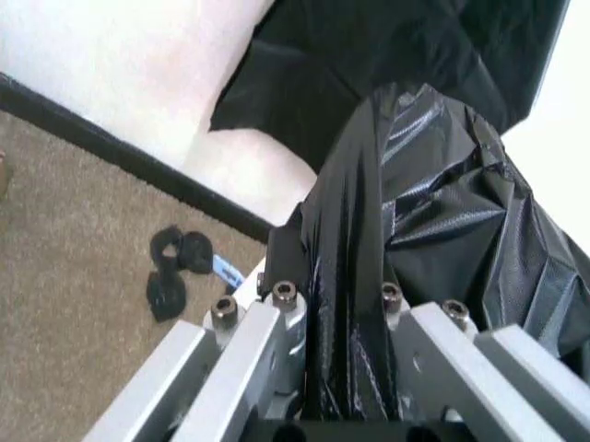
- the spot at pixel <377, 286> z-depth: 9.3 cm
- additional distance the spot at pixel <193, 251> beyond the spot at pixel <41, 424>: 19.3 cm
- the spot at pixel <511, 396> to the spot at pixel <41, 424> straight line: 45.9 cm
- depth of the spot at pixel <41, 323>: 37.3 cm
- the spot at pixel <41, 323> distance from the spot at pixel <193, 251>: 21.8 cm
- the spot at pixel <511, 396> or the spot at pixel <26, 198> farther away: the spot at pixel <26, 198>
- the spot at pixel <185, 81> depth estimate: 38.6 cm
